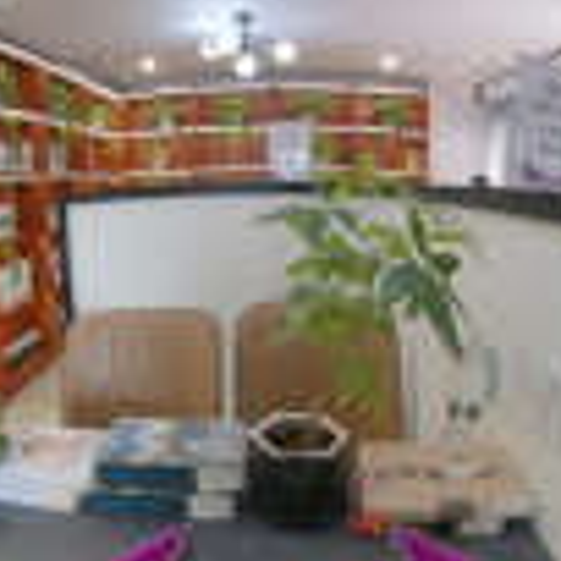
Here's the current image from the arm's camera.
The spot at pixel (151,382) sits 110 centimeters from the camera.
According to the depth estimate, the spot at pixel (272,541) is 54 centimeters from the camera.
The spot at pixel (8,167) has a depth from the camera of 274 centimeters.
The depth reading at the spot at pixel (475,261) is 84 centimeters.
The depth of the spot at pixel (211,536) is 55 centimeters.
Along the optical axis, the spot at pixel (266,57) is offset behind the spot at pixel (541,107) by 362 centimeters.
